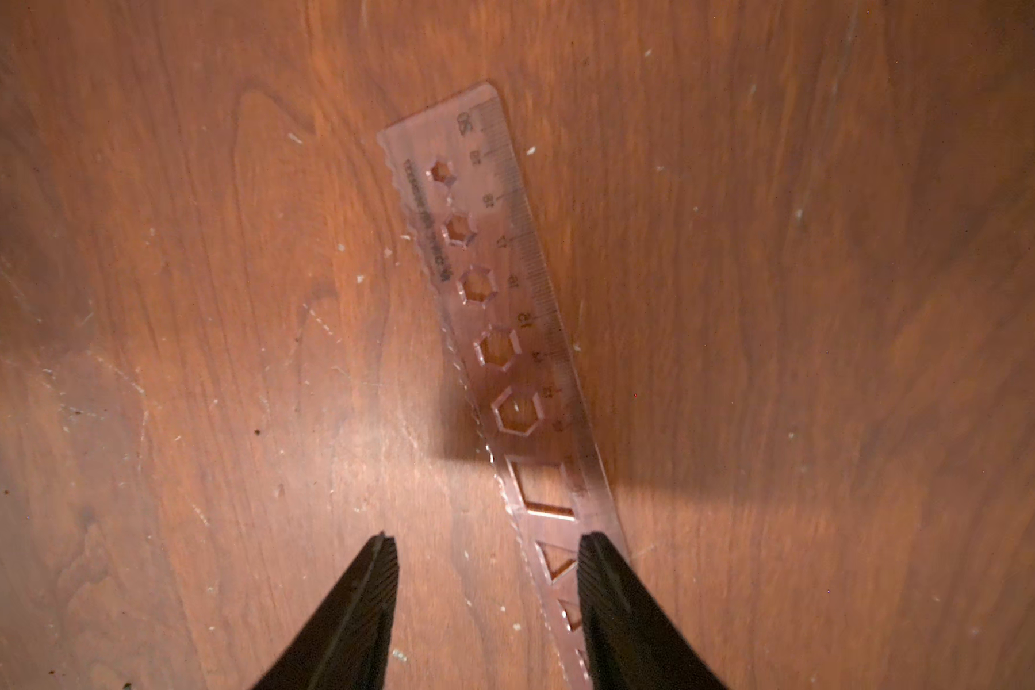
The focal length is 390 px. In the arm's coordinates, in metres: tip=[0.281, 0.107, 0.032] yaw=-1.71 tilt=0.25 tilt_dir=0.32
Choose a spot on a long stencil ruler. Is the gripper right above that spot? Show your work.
Long stencil ruler: at (448, 149)
Spot straight below the gripper: (506, 498)
Offset right in the picture ≈ -0.016 m
Offset up in the picture ≈ 0.092 m
Picture right, in the arm's axes = (cos(yaw), sin(yaw)) = (cos(-1.71), sin(-1.71)) = (-0.139, -0.990)
Picture up, in the arm's axes = (-sin(yaw), cos(yaw)) = (0.990, -0.139)
Move = offset right * picture right + offset up * picture up = -0.016 * (-0.139, -0.990) + 0.092 * (0.990, -0.139) = (0.093, 0.003) m
Target = tip + move = (0.281, 0.107) + (0.093, 0.003) = (0.374, 0.110) m
Length of the move = sqrt(0.093^2 + 0.003^2) = 0.093 m
Lined up (within 0.02 m)? 0.093 >= 0.02, so no
